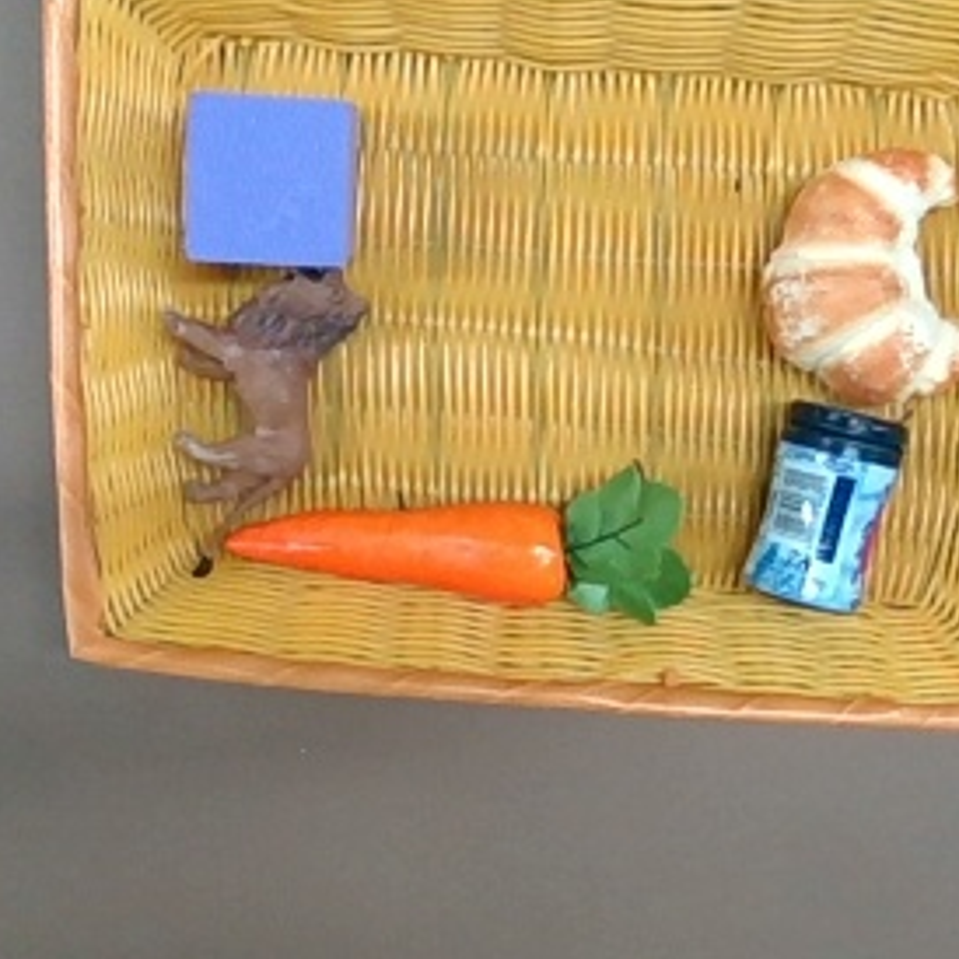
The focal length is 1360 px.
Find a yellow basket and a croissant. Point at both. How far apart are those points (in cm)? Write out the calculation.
Yellow basket: pixel (600, 110), depth ≈ 54.8 cm
Croissant: pixel (852, 320), depth ≈ 51.3 cm
Offset across the image ≈ 12.9 cm
Depth offset = 54.8 − 51.3 = 3.5 cm
Distance = √(offset across the image² + depth offset²) = √(12.9² + 3.5²) = 13.4 cm
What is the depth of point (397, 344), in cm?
56.7
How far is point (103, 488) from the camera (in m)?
0.527
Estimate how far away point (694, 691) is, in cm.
52.8
